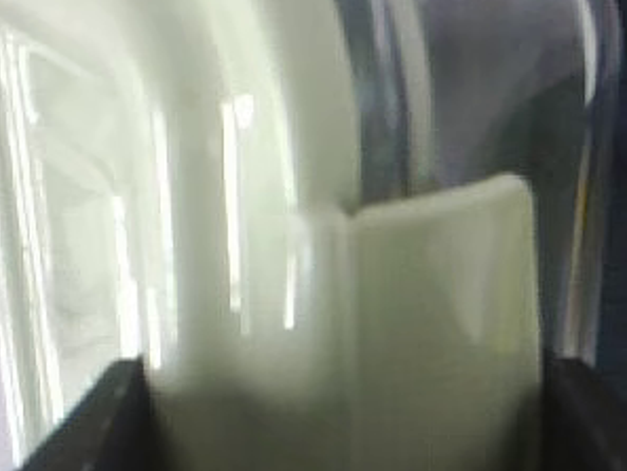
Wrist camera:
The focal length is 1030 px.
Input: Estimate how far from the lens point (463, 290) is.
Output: Approx. 0.089 m.
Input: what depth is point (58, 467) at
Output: Approx. 0.092 m.
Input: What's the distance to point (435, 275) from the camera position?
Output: Approx. 0.087 m.
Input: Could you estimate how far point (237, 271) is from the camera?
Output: Approx. 0.093 m.
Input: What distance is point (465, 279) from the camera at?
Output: Approx. 0.089 m.
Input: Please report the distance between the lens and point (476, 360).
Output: Approx. 0.092 m.
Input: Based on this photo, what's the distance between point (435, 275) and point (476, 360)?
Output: Approx. 0.010 m.
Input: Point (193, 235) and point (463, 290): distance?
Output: Approx. 0.025 m.
